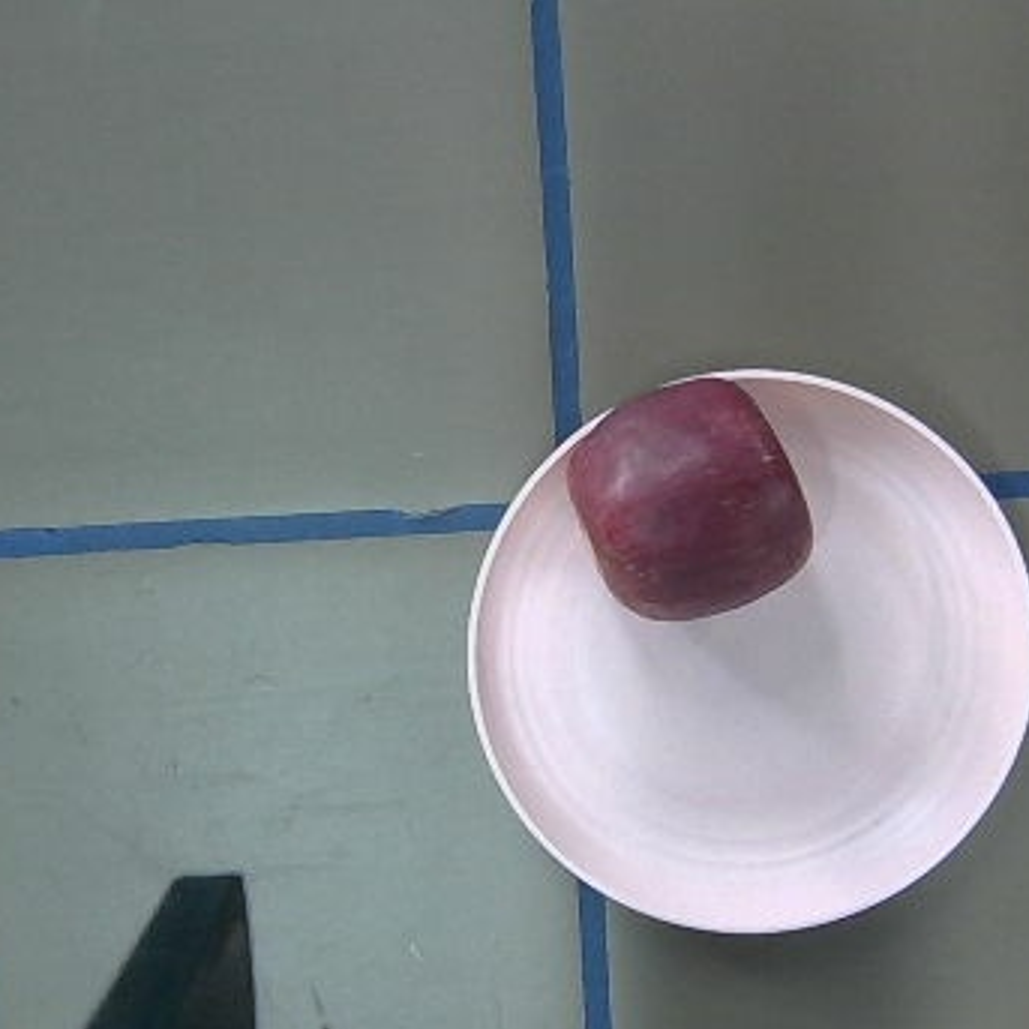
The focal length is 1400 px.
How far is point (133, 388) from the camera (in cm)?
50.3
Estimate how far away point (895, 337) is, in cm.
50.2
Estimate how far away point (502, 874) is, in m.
0.524
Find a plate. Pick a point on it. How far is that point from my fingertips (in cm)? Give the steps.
Where the fingertips would meet: pixel (668, 908), depth ~ 15.9 cm
Plate: pixel (784, 754), depth ~ 51.3 cm
Forward = object depth - fingertip depth = 51.3 - 15.9 = 35.4 cm
Right of the fingertips ~ 6.8 cm
Down from the fingertips ~ 3.0 cm
Total distance = sqrt(forward**2 + right**2 + down**2) = sqrt(35.4**2 + 6.8**2 + 3.0**2) = 36.2 cm
